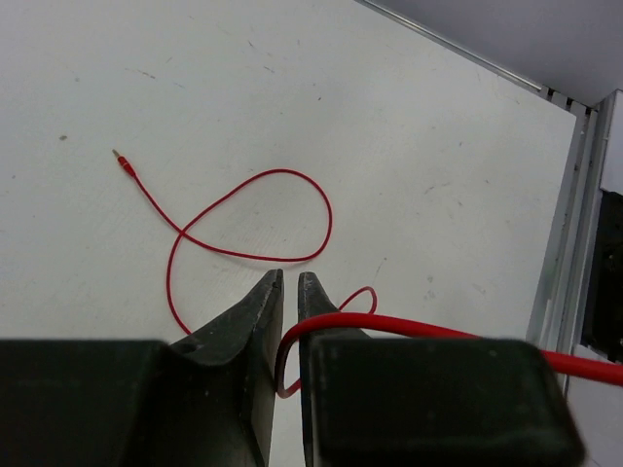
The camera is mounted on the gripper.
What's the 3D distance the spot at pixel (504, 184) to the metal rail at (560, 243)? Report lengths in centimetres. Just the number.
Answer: 9.1
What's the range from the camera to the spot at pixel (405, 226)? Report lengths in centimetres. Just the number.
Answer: 39.1
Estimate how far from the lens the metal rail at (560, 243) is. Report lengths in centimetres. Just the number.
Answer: 43.1
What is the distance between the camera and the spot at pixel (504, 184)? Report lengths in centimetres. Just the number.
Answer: 43.8
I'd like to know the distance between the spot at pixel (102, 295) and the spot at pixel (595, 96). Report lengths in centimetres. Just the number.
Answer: 68.4
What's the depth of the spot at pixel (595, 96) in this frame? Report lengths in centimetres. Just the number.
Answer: 55.0
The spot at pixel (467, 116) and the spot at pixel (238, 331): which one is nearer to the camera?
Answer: spot at pixel (238, 331)
